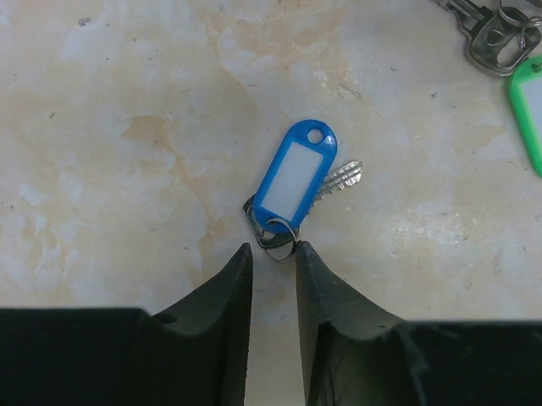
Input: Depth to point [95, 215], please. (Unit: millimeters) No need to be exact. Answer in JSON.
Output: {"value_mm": 167}
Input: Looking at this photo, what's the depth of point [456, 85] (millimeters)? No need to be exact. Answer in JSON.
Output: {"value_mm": 141}
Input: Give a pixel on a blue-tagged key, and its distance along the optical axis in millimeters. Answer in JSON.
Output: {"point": [296, 187], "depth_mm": 149}
